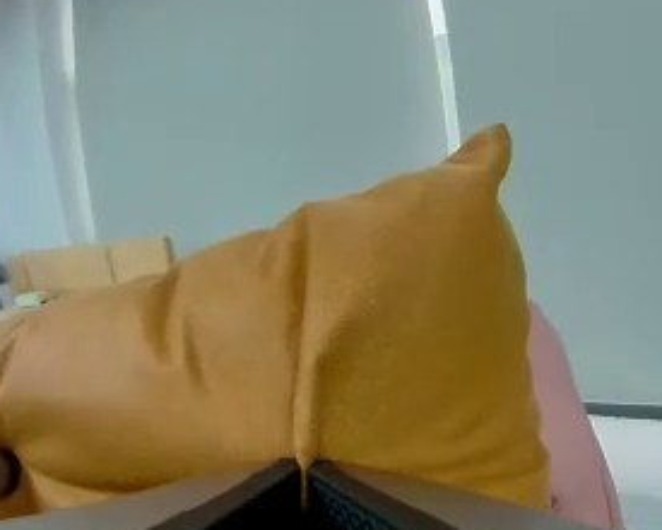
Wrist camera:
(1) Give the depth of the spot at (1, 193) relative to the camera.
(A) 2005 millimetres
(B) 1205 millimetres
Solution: A
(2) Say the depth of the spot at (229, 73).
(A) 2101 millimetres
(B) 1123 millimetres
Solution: B
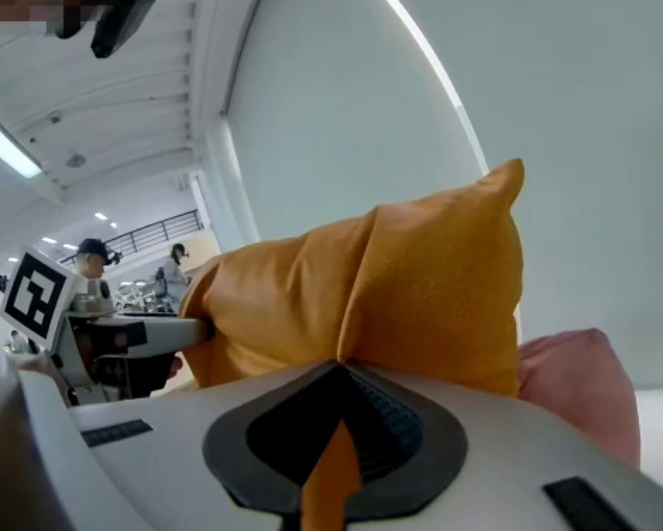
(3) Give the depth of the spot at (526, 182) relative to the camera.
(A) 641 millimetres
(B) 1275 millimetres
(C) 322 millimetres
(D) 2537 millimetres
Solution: C
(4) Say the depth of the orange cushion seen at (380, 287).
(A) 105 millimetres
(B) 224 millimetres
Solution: A
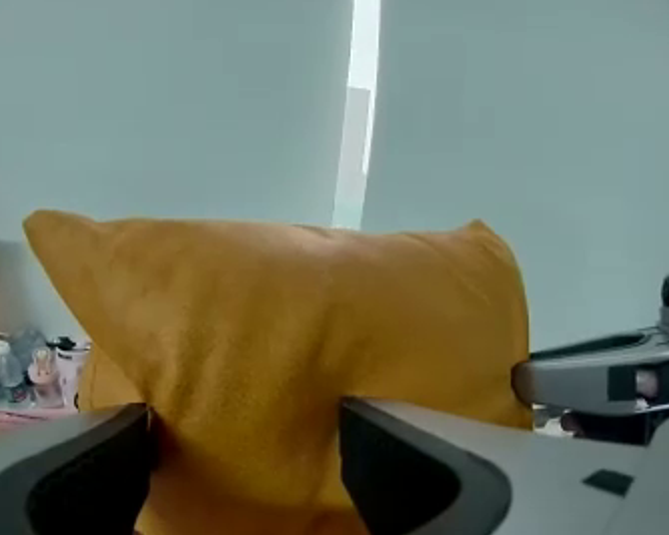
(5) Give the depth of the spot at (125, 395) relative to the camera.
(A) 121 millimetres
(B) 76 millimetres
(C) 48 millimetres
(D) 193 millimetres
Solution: B
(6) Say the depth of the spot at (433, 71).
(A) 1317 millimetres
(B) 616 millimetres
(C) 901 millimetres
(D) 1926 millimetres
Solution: B
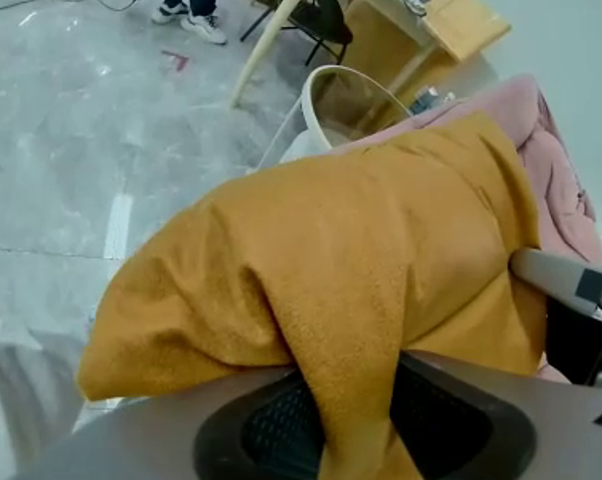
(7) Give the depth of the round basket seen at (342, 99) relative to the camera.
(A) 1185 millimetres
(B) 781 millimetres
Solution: A
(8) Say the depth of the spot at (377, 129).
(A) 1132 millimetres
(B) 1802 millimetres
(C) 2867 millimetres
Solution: A
